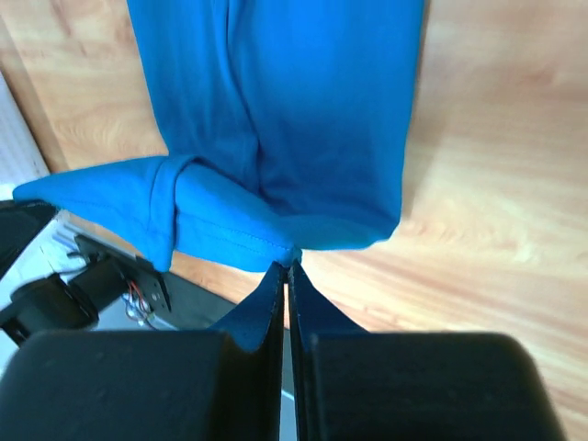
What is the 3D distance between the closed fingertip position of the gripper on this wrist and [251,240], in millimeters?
22

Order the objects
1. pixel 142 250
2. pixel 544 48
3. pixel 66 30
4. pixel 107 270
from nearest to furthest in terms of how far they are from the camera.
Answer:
pixel 544 48 → pixel 142 250 → pixel 66 30 → pixel 107 270

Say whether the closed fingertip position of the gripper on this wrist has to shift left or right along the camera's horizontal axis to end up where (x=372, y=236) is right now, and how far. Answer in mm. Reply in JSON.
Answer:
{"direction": "right", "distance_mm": 52}

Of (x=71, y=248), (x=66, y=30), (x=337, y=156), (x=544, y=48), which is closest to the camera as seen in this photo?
(x=544, y=48)

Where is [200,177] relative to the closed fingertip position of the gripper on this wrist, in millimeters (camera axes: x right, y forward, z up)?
(-45, 36, 42)

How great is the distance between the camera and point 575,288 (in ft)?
0.62

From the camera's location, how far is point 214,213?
0.17 metres

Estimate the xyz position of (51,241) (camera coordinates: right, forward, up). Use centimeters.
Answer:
(-42.4, 62.6, -4.0)

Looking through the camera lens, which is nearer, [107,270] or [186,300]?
[186,300]

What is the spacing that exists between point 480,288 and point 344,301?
11.1 centimetres

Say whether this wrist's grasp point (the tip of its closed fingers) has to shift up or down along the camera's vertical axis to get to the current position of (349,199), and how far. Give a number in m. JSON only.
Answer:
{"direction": "up", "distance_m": 0.033}

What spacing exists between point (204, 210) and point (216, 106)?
0.11 metres

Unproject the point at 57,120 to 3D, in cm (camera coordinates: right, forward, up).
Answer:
(-27.2, 41.1, 11.5)

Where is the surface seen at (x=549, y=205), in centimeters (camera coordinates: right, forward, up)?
(13.0, 17.6, 0.7)

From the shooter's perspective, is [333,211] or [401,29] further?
[333,211]

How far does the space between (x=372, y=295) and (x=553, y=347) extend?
0.384 feet

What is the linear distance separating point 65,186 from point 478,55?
0.755ft

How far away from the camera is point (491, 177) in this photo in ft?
0.60

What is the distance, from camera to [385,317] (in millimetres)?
283

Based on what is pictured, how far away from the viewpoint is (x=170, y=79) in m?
0.27

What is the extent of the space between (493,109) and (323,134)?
0.09 m

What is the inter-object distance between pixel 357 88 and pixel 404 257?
0.12m

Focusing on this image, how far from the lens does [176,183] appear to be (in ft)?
0.60

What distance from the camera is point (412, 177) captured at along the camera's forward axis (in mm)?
209

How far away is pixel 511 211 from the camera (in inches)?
7.40

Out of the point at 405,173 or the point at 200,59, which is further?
the point at 200,59

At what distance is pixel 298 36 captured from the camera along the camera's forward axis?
196 millimetres
